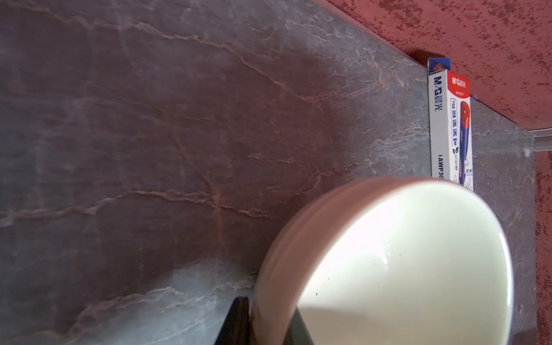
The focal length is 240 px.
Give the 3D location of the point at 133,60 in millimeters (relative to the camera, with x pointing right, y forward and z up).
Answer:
(-61, 98, 44)

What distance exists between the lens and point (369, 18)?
0.215 m

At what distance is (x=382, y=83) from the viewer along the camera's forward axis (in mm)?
197

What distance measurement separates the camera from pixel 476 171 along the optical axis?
0.295 m

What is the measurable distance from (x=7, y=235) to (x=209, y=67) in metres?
0.098

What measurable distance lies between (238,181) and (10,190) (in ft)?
0.278

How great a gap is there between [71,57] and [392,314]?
0.183 meters

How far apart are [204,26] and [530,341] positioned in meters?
0.595

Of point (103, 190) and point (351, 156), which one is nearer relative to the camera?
point (103, 190)

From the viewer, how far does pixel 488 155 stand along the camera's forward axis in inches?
12.57

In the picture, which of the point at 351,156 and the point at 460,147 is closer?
the point at 351,156

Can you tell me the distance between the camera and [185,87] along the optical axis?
11.0 centimetres

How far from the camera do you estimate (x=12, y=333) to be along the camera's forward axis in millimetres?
76

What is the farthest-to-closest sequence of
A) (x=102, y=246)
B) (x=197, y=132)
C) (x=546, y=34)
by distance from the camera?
(x=546, y=34) → (x=197, y=132) → (x=102, y=246)

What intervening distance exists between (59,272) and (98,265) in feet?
0.039

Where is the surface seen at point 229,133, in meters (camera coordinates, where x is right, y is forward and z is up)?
(-0.024, 0.122, 0.019)

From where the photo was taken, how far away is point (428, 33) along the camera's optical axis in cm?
23.0

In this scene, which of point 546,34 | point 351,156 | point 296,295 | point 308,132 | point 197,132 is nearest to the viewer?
point 296,295

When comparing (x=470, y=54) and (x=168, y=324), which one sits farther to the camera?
(x=470, y=54)

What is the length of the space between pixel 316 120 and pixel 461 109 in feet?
0.568

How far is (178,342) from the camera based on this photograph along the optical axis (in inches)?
4.15

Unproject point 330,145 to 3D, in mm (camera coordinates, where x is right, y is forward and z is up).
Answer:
(36, 162, 17)

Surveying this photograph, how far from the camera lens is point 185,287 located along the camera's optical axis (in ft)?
0.354
